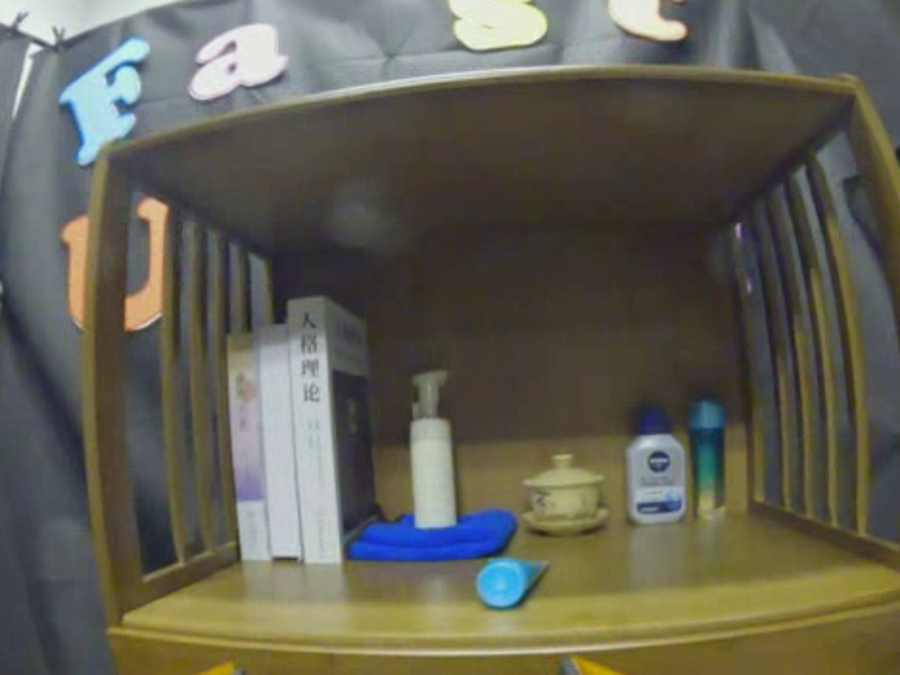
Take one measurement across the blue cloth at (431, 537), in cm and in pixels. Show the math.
Actual size: about 16.7 cm
Edges: (353, 541), (512, 533)
Size in pixels = sqrt((512 - 353)^2 + (541 - 533)^2) = 159 px
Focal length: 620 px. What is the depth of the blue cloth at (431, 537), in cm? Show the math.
Depth = focal length * actual size / size in pixels = 620 * 16.7 / 159 = 65.1 cm
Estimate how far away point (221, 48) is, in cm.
95.4
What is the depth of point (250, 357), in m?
0.64
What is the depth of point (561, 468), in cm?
68.2
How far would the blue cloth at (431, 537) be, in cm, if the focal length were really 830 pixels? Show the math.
Depth = focal length * actual size / size in pixels = 830 * 16.7 / 159 = 87.2 cm
